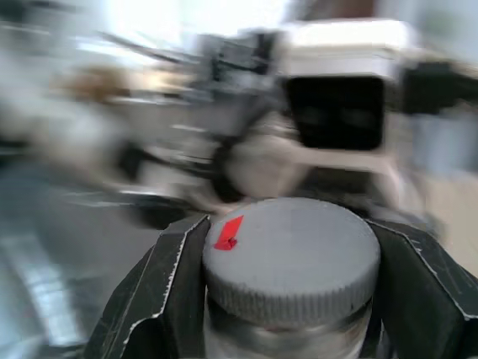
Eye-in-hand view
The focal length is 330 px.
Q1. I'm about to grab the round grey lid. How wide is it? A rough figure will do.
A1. approx. 42 mm

